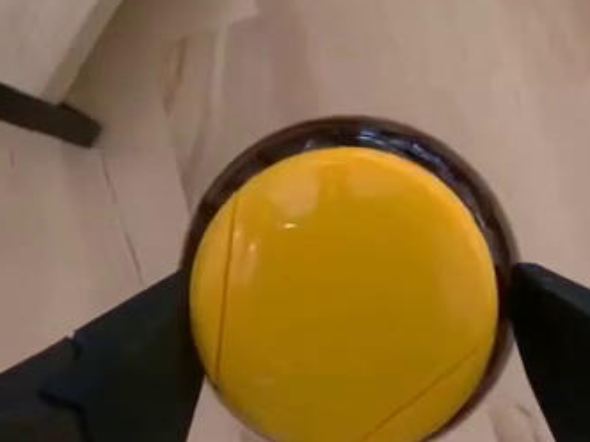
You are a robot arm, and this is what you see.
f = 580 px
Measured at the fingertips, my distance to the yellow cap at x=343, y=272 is 1.1 inches.
